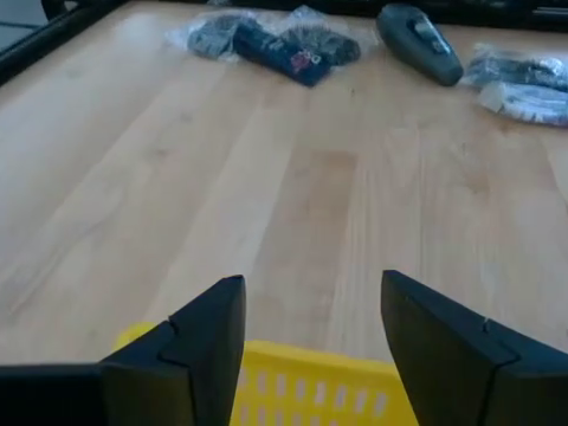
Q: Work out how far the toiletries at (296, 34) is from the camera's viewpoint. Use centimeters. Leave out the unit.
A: 41.4
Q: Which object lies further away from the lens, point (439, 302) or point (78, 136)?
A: point (78, 136)
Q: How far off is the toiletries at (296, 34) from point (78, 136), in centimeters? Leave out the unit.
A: 24.6
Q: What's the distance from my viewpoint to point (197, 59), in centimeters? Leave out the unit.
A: 41.0
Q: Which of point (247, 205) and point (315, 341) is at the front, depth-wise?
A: point (315, 341)
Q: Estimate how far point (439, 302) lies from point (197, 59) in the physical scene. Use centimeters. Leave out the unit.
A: 39.6
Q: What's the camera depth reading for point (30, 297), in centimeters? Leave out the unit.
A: 20.6
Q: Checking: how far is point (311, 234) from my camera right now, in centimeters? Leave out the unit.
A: 23.8
